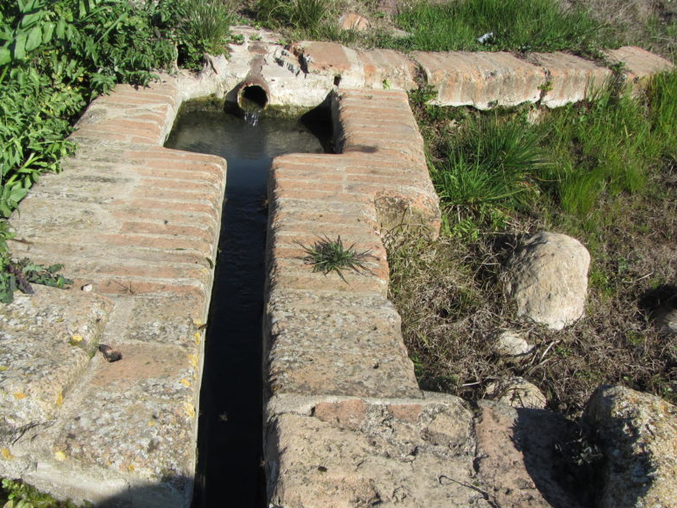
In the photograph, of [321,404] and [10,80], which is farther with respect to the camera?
[10,80]

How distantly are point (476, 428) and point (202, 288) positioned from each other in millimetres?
1190

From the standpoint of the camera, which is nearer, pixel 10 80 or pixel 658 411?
pixel 658 411

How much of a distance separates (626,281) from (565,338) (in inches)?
26.5

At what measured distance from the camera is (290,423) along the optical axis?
208 cm

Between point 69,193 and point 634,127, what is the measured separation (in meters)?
3.74

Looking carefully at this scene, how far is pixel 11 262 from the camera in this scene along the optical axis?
248cm

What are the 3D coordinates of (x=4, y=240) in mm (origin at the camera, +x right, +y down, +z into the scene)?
(-1334, -56, 2560)

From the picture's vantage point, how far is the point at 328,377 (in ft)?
7.45

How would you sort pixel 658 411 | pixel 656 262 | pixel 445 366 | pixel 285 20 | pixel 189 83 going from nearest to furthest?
pixel 658 411 → pixel 445 366 → pixel 656 262 → pixel 189 83 → pixel 285 20

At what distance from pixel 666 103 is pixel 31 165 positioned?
169 inches

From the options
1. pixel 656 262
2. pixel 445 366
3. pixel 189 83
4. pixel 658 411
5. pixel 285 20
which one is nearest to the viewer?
pixel 658 411

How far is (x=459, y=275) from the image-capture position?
3371 mm

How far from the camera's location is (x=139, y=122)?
3701mm

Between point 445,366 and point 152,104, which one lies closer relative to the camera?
point 445,366

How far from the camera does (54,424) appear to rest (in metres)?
2.00

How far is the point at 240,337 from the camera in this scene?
294 cm

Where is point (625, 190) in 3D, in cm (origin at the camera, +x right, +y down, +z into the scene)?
(183, -40, 422)

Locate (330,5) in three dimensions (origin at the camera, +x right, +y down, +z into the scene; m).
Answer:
(-0.07, -2.12, 5.65)

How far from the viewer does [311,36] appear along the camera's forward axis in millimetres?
5152

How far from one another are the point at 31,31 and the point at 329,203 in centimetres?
155

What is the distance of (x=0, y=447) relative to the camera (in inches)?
77.6

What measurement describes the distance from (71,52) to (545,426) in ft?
11.2
